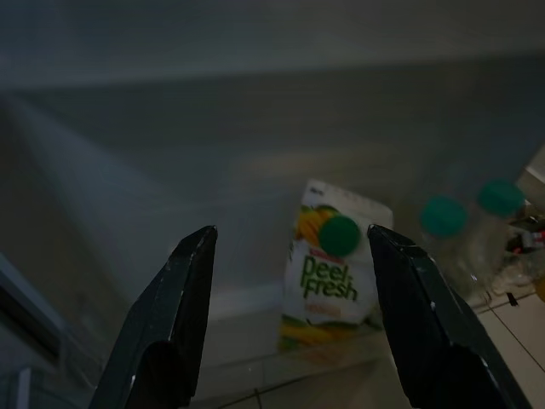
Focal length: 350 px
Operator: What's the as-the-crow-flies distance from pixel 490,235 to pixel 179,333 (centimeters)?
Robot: 26.2 cm
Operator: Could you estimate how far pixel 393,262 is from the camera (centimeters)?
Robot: 9.0 cm
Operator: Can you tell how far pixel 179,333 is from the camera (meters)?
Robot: 0.071 m
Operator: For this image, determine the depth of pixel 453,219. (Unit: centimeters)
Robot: 22.8 cm
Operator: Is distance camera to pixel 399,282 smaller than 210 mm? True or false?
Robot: true
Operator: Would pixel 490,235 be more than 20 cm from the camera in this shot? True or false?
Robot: true
